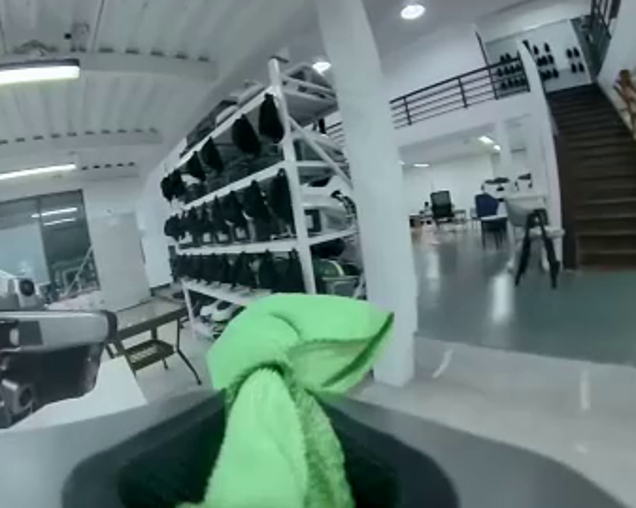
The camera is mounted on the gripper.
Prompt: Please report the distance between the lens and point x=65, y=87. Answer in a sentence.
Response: The camera is separated from point x=65, y=87 by 6.1 feet.

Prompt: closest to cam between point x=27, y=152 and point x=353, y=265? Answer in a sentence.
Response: Of point x=353, y=265 and point x=27, y=152, the one nearer the lens is point x=353, y=265.

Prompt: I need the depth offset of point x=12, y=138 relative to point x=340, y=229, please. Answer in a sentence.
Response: Relative to point x=340, y=229, point x=12, y=138 is further back by 1.5 feet.

